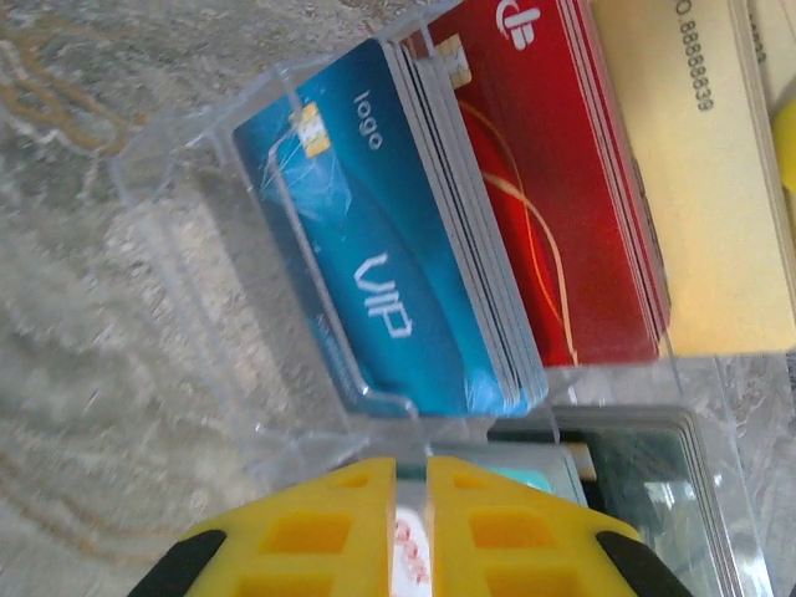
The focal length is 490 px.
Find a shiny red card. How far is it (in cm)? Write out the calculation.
Pixel: (540, 115)
Opposite edges: (491, 202), (629, 156)
Size in pixels = sqrt((629 - 491)^2 + (202 - 156)^2) = 145 px
True size ≈ 3.1 cm
Distance from the camera = focal length * true size / size in pixels = 490 * 3.1 / 145 = 10.5 cm
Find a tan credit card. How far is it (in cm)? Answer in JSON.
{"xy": [680, 55], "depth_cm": 10.2}
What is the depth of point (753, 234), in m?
0.106
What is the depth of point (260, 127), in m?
0.124
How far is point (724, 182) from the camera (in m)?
0.105
